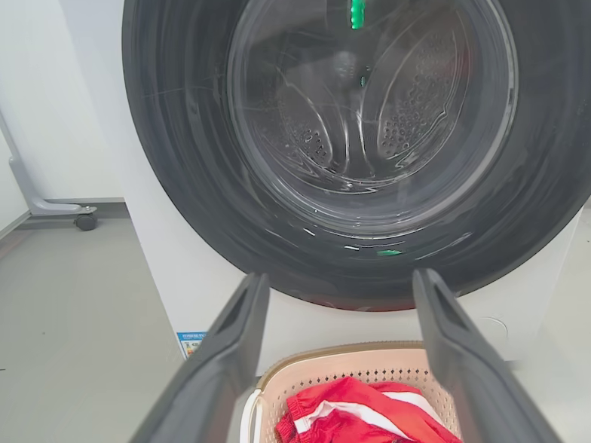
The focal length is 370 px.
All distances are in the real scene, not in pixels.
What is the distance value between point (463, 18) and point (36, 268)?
1113mm

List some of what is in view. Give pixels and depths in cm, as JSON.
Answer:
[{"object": "red clothes", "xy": [373, 441], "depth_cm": 40.7}, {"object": "washing machine", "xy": [168, 267], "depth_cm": 49.6}, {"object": "cream basket", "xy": [341, 362], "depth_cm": 48.4}]

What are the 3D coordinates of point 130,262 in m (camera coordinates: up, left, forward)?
(-0.111, 0.425, 0.996)

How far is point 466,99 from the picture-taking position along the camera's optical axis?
392 millimetres

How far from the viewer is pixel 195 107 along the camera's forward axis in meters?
0.392

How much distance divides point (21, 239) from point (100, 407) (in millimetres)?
770

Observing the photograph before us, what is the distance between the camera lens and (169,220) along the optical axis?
1.515 feet

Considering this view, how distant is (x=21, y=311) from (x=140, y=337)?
12.50 inches

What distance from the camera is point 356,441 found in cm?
41.8

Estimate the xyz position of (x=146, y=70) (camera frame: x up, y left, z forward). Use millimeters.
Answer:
(139, 136, 359)

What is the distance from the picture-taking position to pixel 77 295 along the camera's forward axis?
2.903 feet

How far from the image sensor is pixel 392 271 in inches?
16.72

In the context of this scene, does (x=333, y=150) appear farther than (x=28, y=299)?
No

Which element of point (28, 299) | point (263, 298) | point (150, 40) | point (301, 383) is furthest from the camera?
point (28, 299)

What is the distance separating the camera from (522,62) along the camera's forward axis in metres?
0.334

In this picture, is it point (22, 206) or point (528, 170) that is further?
point (22, 206)

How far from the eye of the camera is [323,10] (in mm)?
375

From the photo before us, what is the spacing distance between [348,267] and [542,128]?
0.817 feet
